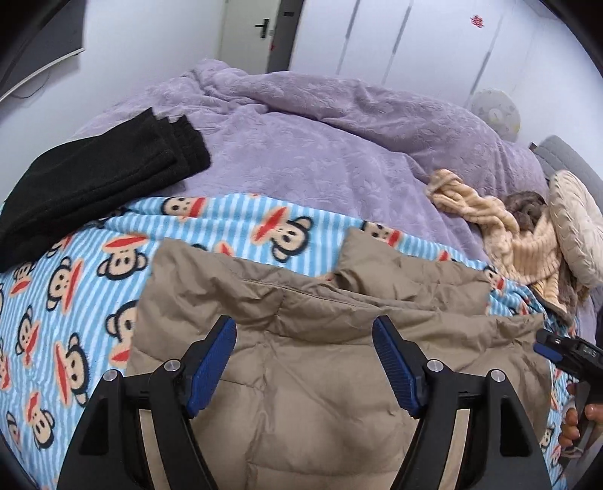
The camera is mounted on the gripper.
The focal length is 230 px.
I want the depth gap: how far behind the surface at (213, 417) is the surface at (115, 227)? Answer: Approximately 112 millimetres
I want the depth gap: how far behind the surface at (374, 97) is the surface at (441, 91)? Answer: Approximately 714 millimetres
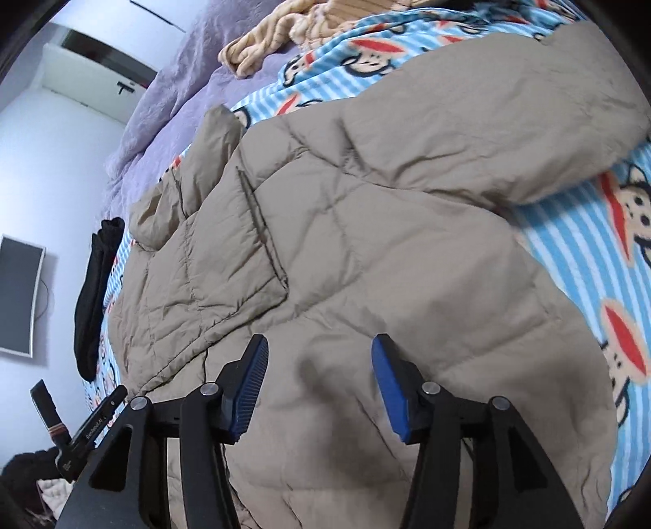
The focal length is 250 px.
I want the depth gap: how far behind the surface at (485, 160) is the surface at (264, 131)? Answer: Approximately 115 millimetres
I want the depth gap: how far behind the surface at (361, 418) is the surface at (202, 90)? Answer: Approximately 359 millimetres
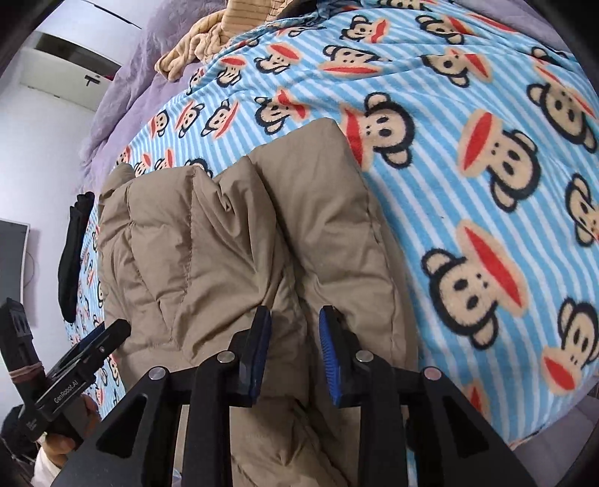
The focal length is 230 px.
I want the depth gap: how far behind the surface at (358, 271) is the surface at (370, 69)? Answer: Approximately 38 millimetres
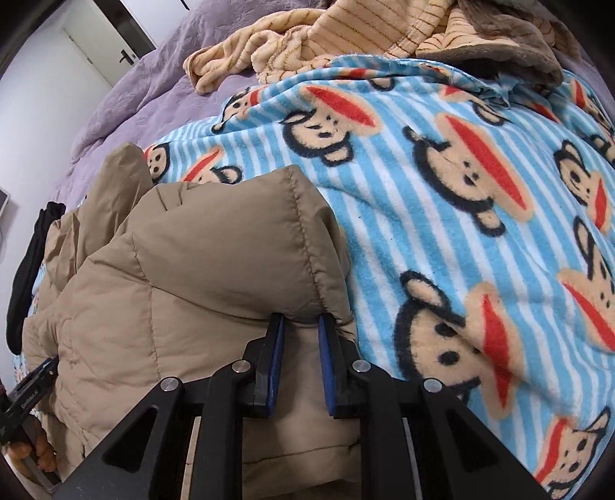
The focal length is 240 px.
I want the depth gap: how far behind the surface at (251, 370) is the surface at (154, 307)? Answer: Approximately 33 millimetres
